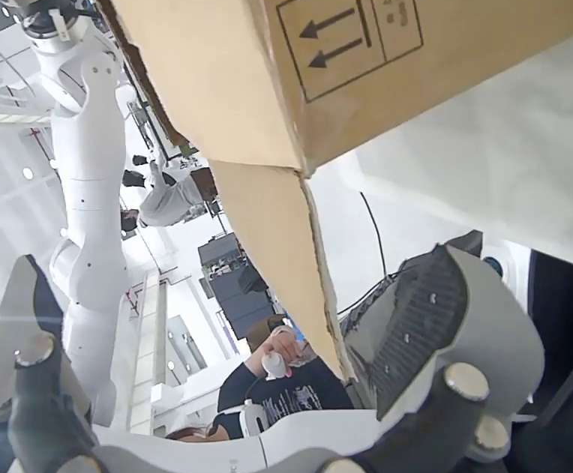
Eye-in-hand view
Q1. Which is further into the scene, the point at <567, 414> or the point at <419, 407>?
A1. The point at <567, 414> sits farther back.

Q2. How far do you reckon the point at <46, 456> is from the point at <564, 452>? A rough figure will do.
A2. approx 78 centimetres

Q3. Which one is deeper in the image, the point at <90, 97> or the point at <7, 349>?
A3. Farther: the point at <90, 97>

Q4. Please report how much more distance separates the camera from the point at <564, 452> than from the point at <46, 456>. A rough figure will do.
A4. The point at <564, 452> is farther by 53 centimetres.

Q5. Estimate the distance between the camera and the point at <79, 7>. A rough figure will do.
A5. 35 centimetres or so.

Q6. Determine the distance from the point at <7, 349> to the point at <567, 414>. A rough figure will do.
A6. I get 79 centimetres.

